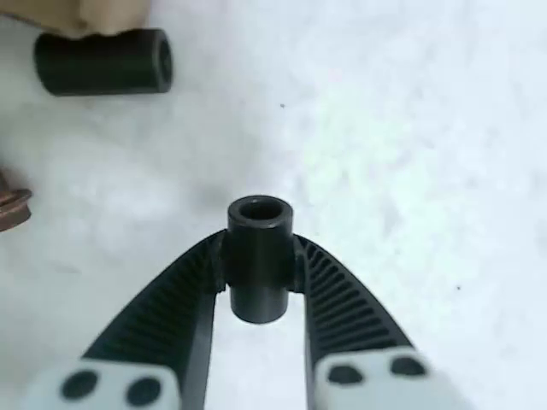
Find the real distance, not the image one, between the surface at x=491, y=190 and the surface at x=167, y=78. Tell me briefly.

Best guess: 127 millimeters.

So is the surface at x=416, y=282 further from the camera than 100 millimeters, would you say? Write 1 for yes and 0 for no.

1

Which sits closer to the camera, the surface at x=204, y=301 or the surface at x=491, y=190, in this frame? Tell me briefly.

the surface at x=204, y=301

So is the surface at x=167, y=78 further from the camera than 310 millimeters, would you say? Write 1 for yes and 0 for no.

0

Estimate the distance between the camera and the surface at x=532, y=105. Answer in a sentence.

I'd estimate 137 millimeters.

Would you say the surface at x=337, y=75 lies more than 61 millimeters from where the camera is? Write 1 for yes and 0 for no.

1

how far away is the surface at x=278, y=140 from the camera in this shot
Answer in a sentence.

The surface at x=278, y=140 sits about 142 millimeters away.

